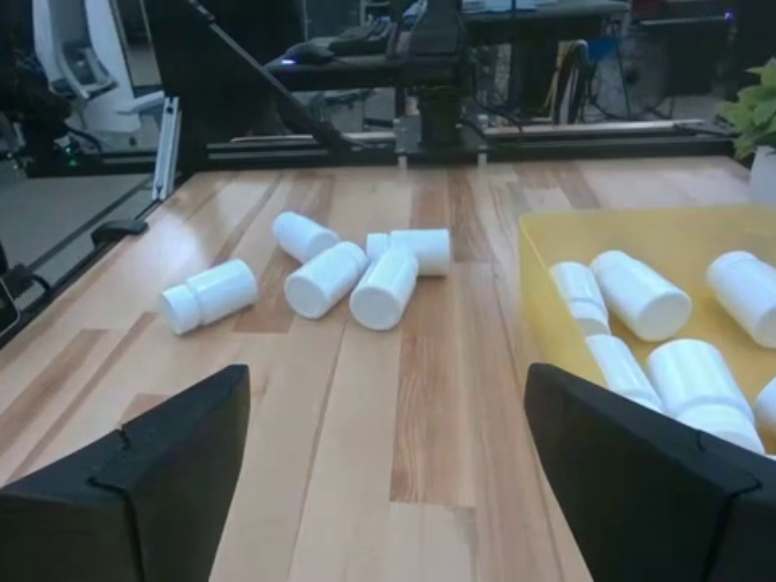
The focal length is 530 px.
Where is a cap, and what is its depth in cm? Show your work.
Pixel: (181, 309)
Endpoints: (170, 287), (190, 328)
Apparent size = sqrt((190 - 170)^2 + (328 - 287)^2) = 46 px
Physical size ≈ 3.4 cm
Distance from the camera = focal length * physical size / apparent size = 530 * 3.4 / 46 = 39.2 cm
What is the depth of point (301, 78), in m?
1.182
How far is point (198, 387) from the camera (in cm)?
9.2
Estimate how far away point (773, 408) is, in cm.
27.0
